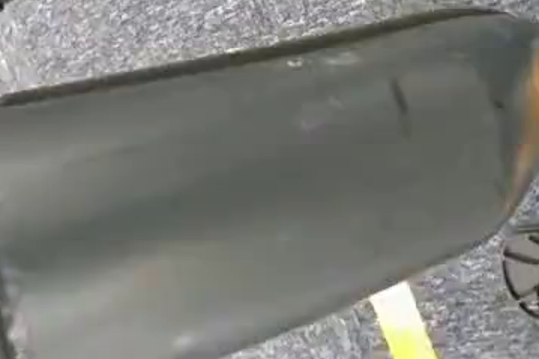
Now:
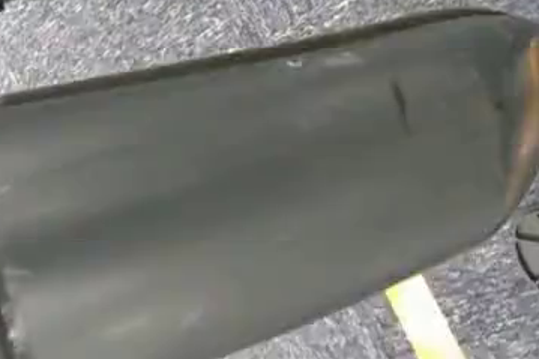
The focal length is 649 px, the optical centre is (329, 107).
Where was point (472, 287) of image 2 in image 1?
[453, 296]
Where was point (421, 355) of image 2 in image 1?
[394, 352]
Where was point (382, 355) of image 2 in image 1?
[356, 347]
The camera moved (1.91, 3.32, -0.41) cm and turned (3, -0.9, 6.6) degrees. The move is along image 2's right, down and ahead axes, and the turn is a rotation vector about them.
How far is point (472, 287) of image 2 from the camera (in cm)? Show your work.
In image 1: (453, 296)
Lens distortion: small
Without the rotation = (453, 296) rotated by (-3, 0.9, -6.6) degrees = (489, 318)
Disparity in y = 318 - 287 = 31 px
Pixels from centre = 318 - 107 = 211 px
Depth = (focal length × move down - pixels from centre × move ahead) / disparity = (649 × 3.32 - 211 × (-0.41)) / 31 = (2154.68 - (-86.51)) / 31 = 2241.19 / 31 = 72.3 cm
